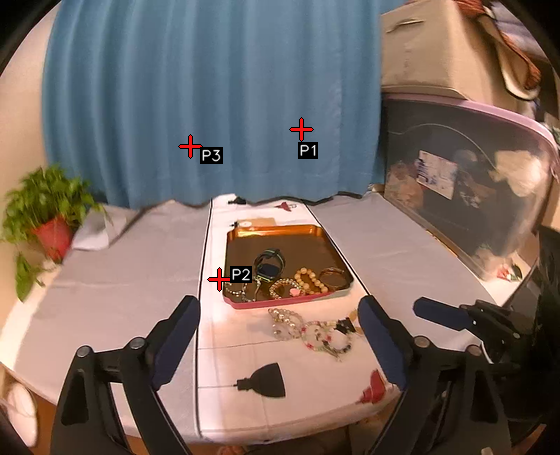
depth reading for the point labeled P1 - 0.601 m.
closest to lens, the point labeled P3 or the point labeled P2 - The point labeled P2.
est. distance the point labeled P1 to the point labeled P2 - 0.490 m.
